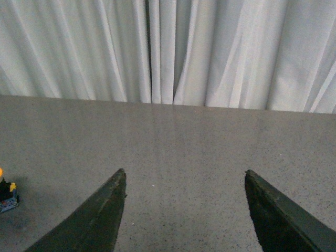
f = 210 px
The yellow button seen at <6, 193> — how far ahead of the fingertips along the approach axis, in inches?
6.7 inches
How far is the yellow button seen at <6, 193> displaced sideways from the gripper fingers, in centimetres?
Left by 27.9 centimetres
